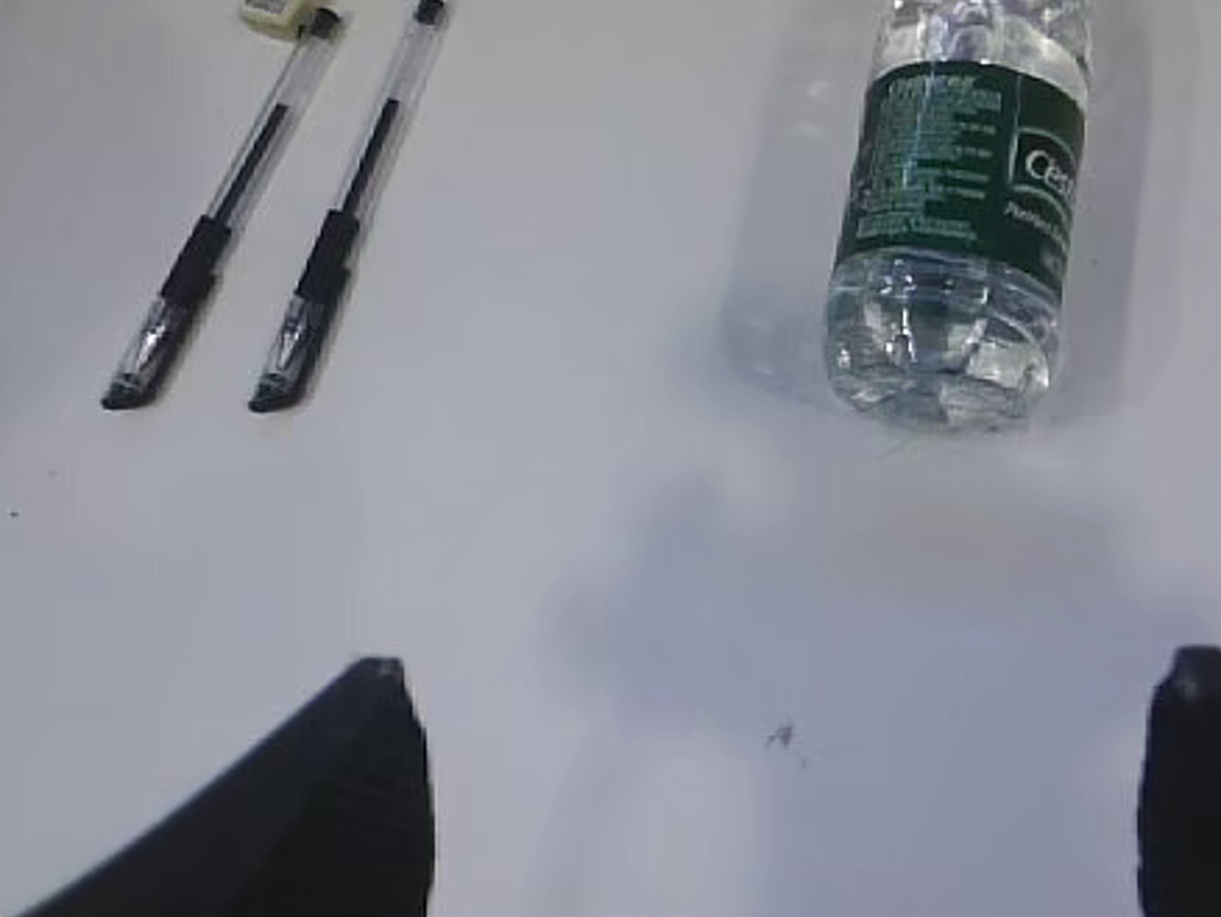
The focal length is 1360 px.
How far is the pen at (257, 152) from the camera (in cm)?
45.4
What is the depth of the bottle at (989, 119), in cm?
35.2
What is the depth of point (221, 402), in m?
0.432
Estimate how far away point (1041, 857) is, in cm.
33.8
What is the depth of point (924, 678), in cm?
35.8
